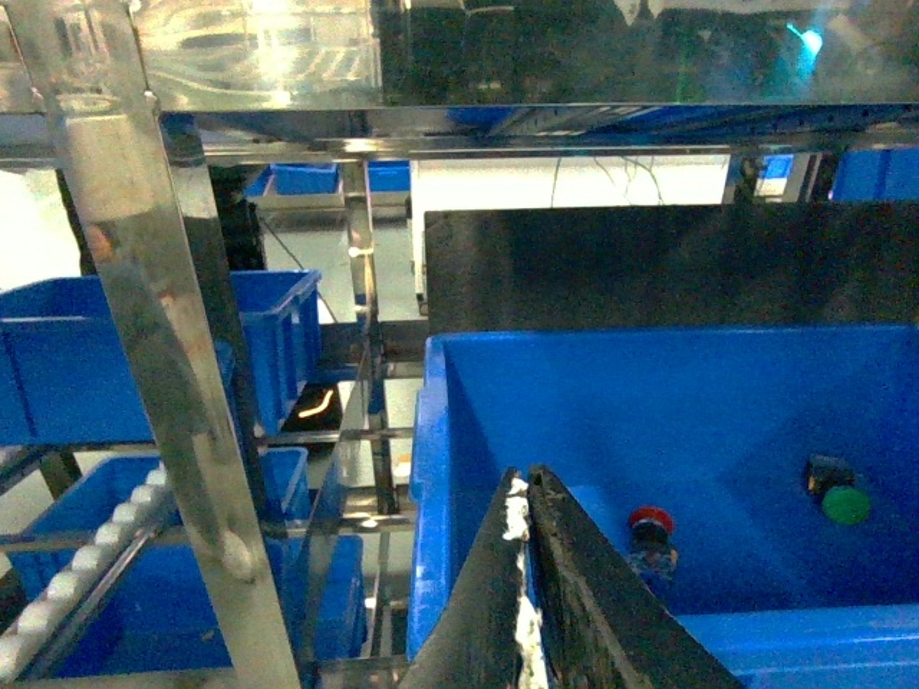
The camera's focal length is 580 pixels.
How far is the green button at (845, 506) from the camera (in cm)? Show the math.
Actual span ≈ 3.4 cm
Opposite edges: (845, 487), (845, 524)
Span in pixels = 524 - 487 = 37 px
Depth = focal length × actual span / span in pixels = 580 × 3.4 / 37 = 53.3 cm
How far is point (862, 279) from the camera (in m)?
0.540
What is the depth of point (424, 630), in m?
0.232
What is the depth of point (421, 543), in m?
0.278
